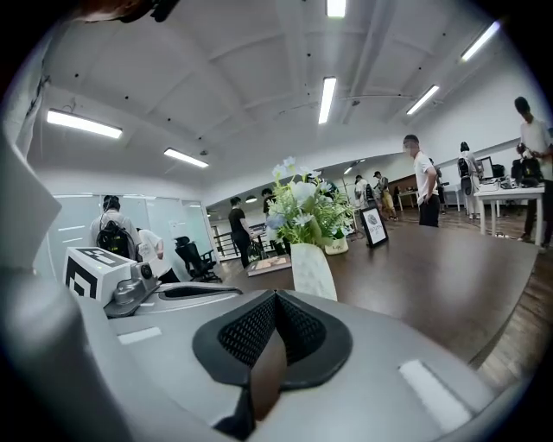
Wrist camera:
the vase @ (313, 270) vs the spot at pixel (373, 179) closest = vase @ (313, 270)
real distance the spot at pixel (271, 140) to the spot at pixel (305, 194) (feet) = 14
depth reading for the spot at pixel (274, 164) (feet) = 12
